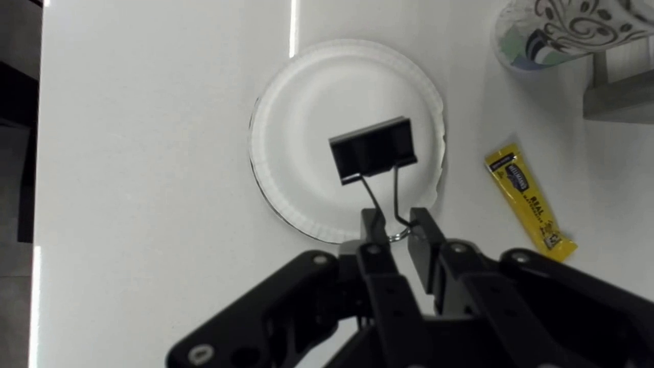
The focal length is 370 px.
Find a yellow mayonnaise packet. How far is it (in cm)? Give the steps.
Location: (505, 162)
Endpoints: (498, 150), (564, 260)
Span in pixels = sqrt((564 - 498)^2 + (260 - 150)^2) = 128 px
Actual span ≈ 10.8 cm
Depth = focal length * actual span / span in pixels = 370 * 10.8 / 128 = 31.2 cm
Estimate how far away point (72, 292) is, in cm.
25.2
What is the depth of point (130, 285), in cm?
25.8
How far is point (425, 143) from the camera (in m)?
0.25
